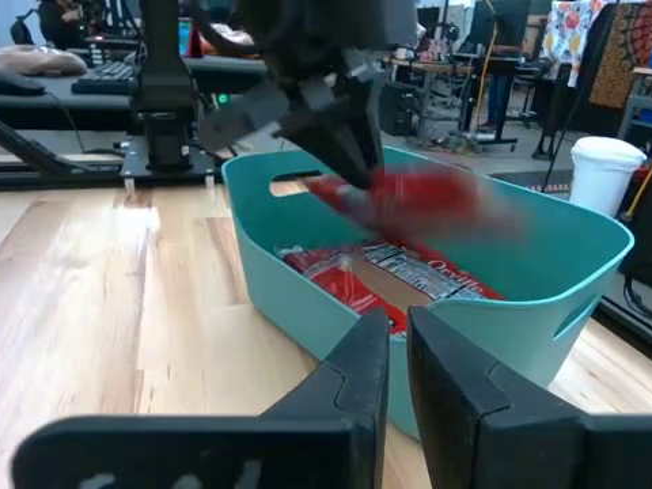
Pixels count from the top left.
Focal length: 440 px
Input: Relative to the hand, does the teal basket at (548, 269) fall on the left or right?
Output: That's right.
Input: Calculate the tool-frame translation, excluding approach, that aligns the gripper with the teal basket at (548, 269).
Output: Move 13.3 centimetres to the right and 7.9 centimetres down.
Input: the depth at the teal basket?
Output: About 33.7 centimetres.
